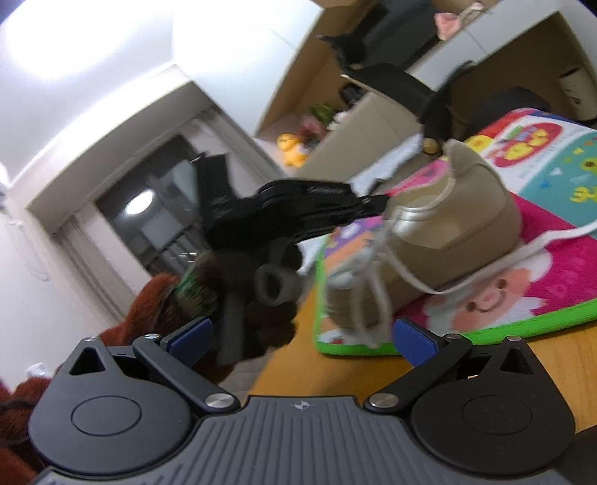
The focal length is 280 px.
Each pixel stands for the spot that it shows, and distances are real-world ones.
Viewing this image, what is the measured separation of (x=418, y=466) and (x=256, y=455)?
2.9cm

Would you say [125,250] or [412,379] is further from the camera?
[125,250]

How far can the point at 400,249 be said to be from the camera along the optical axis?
237mm

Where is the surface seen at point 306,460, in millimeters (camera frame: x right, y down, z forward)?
(1, 36, 40)

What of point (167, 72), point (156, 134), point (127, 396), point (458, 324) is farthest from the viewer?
point (156, 134)

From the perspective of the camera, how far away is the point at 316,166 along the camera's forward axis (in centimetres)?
201.4

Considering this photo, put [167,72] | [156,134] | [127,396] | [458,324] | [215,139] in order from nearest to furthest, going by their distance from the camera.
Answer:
[127,396], [458,324], [167,72], [156,134], [215,139]

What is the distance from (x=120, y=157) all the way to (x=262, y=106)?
1.684m

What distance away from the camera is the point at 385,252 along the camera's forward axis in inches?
9.46

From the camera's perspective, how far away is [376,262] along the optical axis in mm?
252

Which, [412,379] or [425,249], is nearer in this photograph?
[412,379]

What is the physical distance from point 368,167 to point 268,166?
70.46 inches

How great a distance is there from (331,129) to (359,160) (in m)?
0.542

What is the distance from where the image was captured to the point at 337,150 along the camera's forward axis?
68.91 inches

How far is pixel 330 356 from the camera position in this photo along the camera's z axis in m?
0.314

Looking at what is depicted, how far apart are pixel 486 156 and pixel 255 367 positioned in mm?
677

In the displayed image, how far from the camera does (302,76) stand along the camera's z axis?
184.3cm

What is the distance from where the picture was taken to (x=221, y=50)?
175.2cm

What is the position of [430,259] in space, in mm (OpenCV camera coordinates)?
(112, 3, 227)

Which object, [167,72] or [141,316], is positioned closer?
[141,316]

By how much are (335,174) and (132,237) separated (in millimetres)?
2236

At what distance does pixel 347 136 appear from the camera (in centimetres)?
159.8

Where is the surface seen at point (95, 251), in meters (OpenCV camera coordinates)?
(-2.173, -0.042, 2.345)
